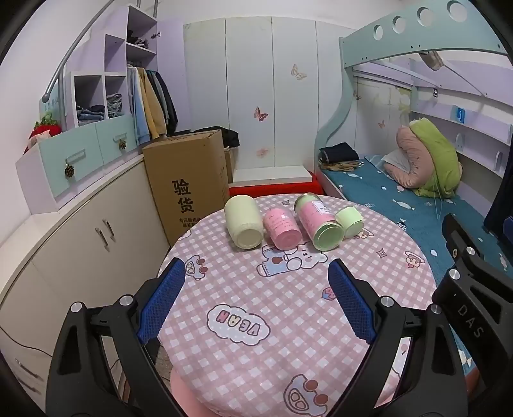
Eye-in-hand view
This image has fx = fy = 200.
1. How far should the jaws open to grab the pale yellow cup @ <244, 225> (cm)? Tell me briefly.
My estimate is 7.3cm.
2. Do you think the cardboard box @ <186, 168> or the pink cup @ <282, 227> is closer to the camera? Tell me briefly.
The pink cup is the nearer one.
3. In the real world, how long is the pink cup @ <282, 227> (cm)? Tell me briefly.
I'd guess 9.1cm.
